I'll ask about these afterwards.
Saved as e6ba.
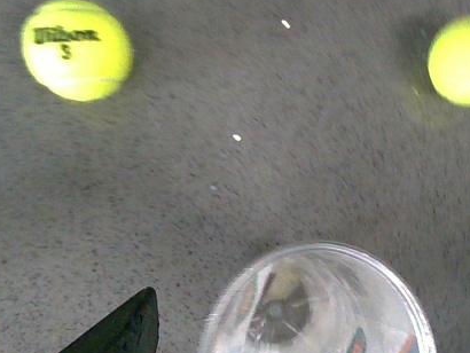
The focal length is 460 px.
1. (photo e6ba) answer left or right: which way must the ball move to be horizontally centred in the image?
Right
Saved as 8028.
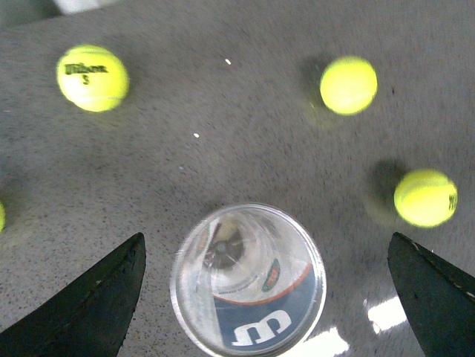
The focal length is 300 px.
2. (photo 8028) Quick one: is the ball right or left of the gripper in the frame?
Left
